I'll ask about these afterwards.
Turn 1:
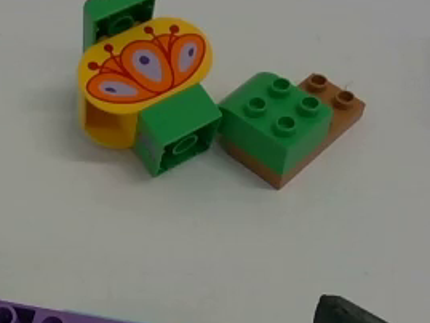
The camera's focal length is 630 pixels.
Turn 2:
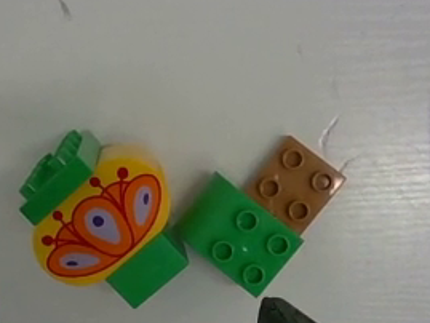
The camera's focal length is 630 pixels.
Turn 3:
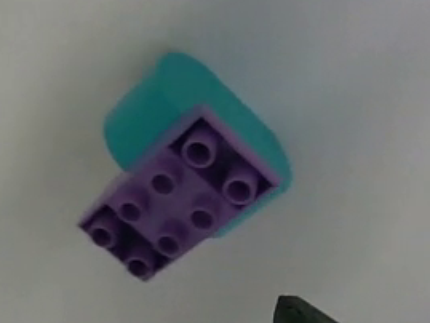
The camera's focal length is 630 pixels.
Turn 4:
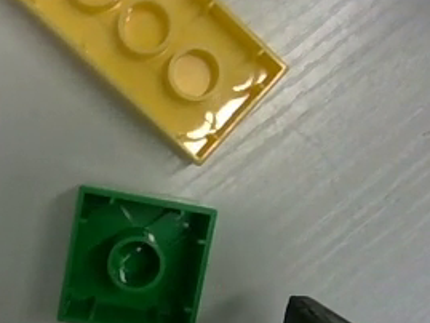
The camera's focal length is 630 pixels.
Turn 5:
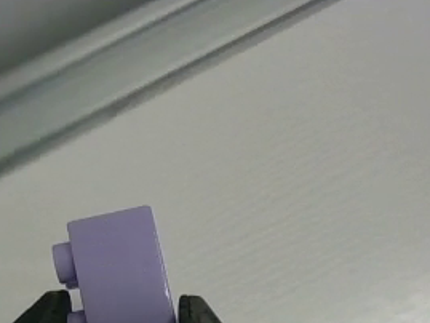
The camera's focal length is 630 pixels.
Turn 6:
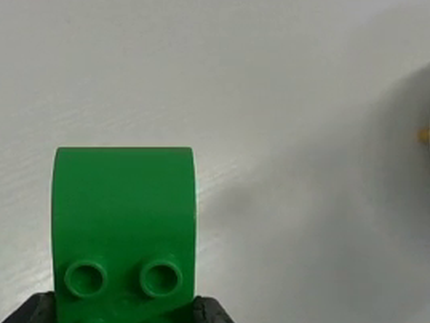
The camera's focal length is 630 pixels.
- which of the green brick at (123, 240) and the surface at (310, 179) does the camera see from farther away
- the surface at (310, 179)
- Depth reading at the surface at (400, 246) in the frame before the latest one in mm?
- approx. 260 mm
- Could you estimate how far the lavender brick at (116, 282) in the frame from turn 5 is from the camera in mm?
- approx. 128 mm
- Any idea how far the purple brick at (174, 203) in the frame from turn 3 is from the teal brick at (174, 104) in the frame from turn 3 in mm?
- approx. 31 mm
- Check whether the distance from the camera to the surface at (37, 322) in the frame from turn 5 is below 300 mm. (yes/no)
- yes
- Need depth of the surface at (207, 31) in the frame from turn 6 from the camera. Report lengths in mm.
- approx. 428 mm
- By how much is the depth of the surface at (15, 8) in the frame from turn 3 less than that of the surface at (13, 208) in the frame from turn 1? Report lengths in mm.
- 40 mm
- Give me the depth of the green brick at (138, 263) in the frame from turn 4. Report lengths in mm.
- approx. 144 mm
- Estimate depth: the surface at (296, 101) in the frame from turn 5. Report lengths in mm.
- approx. 286 mm
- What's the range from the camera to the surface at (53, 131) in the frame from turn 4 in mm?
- approx. 157 mm
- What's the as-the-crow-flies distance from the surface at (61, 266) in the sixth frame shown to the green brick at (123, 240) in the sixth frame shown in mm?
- approx. 15 mm
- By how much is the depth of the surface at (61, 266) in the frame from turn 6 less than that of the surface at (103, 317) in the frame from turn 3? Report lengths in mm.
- 181 mm
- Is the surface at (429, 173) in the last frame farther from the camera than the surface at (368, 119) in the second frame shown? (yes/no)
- yes
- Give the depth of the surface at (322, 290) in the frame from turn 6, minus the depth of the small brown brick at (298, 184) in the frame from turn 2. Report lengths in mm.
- 140 mm
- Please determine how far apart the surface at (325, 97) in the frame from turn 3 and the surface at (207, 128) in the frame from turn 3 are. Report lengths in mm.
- approx. 66 mm
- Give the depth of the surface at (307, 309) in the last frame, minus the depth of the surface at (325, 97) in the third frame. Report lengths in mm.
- 184 mm
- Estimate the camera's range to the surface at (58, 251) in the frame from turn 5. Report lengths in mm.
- approx. 134 mm
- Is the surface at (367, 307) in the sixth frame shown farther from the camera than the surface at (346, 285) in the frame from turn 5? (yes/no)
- yes
